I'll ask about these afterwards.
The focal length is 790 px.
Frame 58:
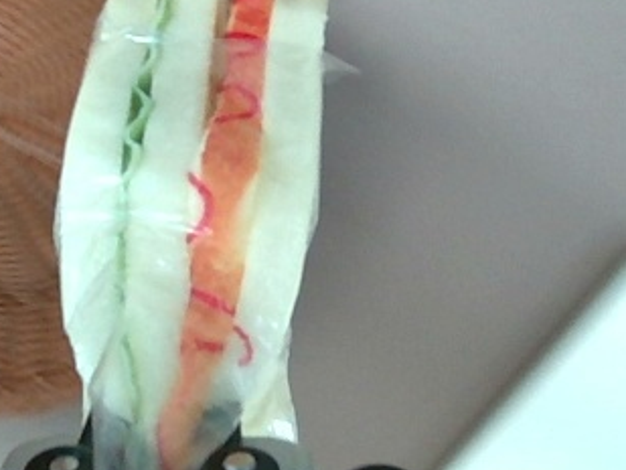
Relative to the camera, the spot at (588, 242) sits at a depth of 39.3 cm.
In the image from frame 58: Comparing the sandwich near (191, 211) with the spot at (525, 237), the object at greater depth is the spot at (525, 237).
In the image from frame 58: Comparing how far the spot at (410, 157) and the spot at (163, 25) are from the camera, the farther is the spot at (410, 157).
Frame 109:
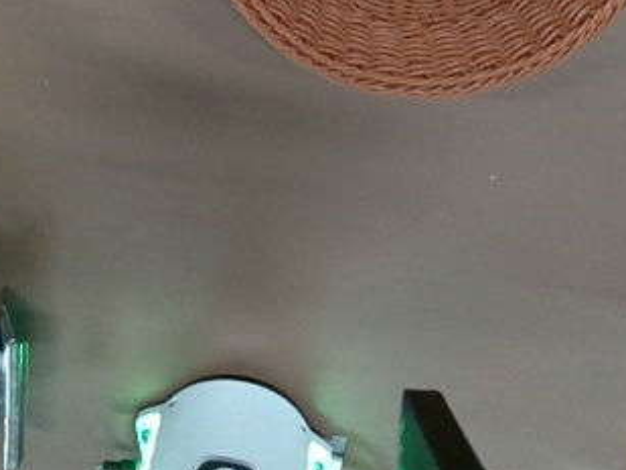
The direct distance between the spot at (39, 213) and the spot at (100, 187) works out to 6.3 cm.
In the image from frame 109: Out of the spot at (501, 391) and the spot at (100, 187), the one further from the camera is the spot at (501, 391).
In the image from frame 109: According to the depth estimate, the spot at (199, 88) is 58.3 cm from the camera.
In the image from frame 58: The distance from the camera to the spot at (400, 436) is 43.9 cm.
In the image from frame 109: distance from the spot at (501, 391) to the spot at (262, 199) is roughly 28.3 cm
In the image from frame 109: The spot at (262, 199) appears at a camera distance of 63.5 cm.
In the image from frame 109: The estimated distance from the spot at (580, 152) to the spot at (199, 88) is 28.7 cm.
